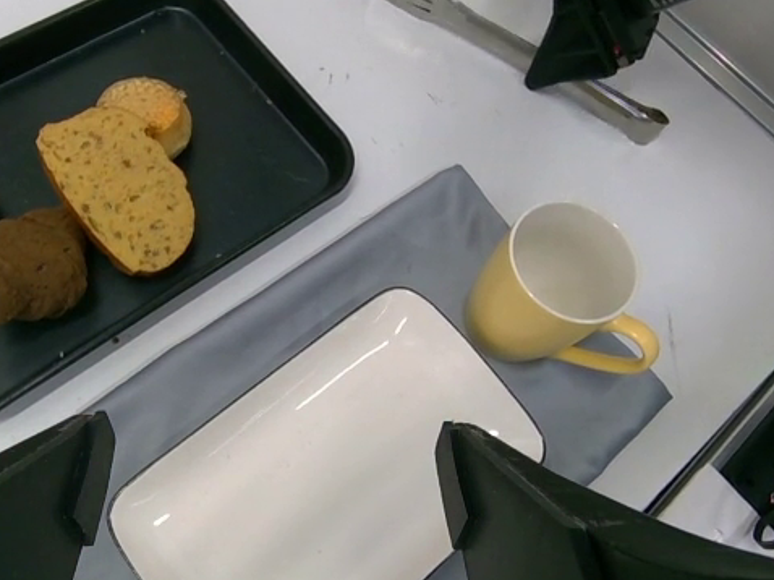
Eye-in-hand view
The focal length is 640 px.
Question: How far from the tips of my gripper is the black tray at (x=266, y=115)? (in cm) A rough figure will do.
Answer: About 41 centimetres

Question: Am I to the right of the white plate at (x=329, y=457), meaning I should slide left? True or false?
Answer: False

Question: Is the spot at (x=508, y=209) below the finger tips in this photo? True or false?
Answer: False

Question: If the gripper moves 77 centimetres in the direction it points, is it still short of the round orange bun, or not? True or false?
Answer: False

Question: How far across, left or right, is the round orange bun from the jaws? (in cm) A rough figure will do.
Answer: Left by 10 centimetres

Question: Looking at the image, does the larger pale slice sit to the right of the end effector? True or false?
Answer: False

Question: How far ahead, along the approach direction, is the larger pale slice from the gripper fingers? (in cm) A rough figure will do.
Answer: About 27 centimetres

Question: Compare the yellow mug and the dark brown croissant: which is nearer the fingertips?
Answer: The dark brown croissant

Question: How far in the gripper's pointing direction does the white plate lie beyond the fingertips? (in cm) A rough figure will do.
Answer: About 13 centimetres

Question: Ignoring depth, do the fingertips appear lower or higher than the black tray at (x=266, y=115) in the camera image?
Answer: Lower

